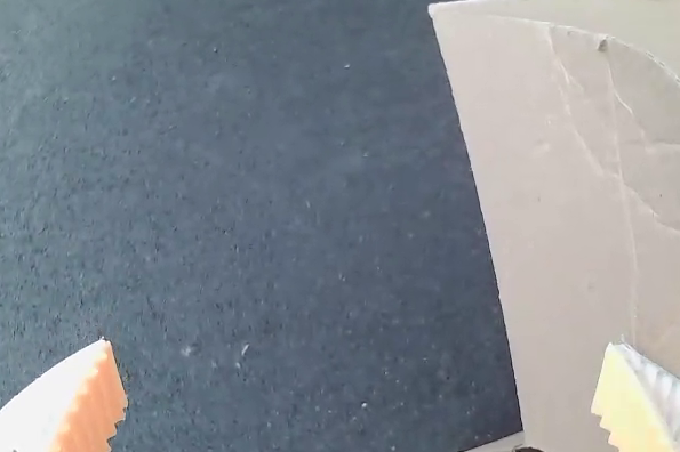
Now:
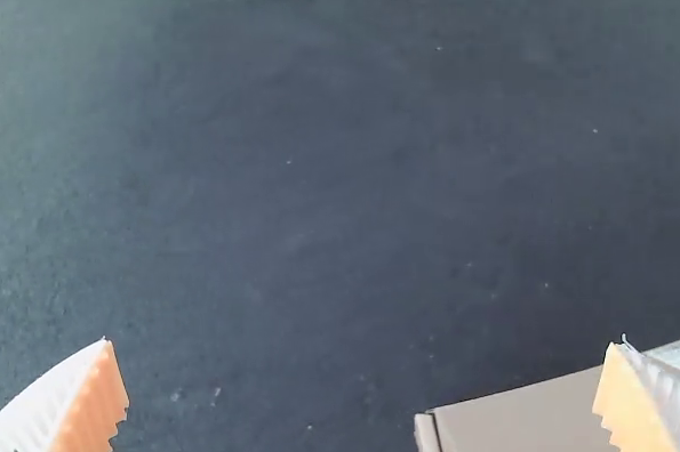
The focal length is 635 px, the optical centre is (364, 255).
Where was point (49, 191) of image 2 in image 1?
[41, 76]
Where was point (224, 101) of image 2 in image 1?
out of view
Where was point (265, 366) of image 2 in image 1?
[310, 321]
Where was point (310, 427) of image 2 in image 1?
[364, 405]
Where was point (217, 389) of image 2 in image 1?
[244, 346]
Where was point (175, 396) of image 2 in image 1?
[186, 350]
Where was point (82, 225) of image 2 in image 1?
[79, 120]
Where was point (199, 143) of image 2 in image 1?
[237, 32]
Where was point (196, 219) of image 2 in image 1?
[227, 123]
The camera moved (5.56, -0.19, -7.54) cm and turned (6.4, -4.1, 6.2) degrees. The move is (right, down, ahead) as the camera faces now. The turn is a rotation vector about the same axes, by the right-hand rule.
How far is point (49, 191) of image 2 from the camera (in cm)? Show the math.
In image 1: (41, 76)
Lens distortion: too large to triangulate
Depth by eye ≈ 40.8 cm
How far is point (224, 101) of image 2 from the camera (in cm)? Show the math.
In image 1: out of view, so can't triangulate
Depth by eye ≈ 42.7 cm
